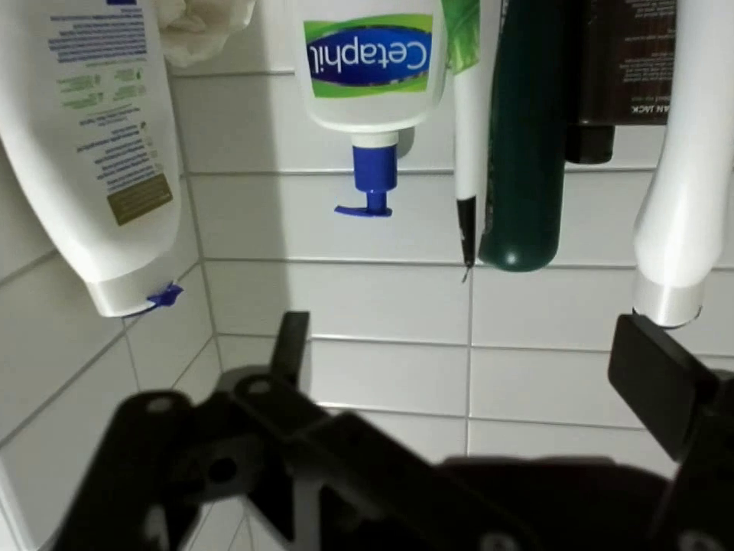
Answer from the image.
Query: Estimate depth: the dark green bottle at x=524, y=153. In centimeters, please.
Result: 33.7 centimeters
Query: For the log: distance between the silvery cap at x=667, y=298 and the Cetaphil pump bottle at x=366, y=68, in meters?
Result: 0.214 meters
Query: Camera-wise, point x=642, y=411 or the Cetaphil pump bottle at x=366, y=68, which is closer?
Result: Point x=642, y=411
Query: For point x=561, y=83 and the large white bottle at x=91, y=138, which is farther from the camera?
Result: Point x=561, y=83
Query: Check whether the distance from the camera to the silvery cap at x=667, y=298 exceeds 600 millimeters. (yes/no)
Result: No
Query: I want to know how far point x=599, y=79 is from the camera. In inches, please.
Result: 12.7 inches
